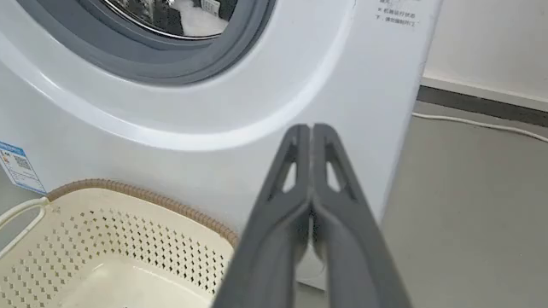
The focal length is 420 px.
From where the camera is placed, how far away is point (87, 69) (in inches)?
20.49

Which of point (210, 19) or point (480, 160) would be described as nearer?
point (210, 19)

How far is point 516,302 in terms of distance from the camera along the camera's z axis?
615 millimetres

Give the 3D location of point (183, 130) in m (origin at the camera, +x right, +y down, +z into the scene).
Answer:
(-0.109, -0.031, 0.516)

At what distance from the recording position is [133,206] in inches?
23.24

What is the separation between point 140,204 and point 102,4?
0.875 ft

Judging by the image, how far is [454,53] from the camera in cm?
83.7

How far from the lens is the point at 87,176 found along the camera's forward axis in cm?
63.0

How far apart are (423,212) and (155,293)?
460 millimetres

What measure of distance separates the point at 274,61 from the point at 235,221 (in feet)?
0.78

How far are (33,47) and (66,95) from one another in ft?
0.22

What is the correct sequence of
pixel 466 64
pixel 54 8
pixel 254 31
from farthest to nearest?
1. pixel 466 64
2. pixel 54 8
3. pixel 254 31

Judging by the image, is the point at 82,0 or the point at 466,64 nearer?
the point at 82,0

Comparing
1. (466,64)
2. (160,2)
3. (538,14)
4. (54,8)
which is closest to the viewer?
(54,8)

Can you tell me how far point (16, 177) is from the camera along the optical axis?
0.72 metres

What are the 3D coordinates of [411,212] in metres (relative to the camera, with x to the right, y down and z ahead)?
(0.245, 0.103, 0.731)

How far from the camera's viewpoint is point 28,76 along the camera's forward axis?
552 mm

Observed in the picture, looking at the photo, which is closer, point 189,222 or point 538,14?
point 189,222

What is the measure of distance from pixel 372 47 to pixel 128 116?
329mm

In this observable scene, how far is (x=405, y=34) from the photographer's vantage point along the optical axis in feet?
1.09

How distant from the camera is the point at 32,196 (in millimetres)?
767

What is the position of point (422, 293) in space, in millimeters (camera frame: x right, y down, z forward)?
(227, 213, 631)

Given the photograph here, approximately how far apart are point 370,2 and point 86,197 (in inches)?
18.25
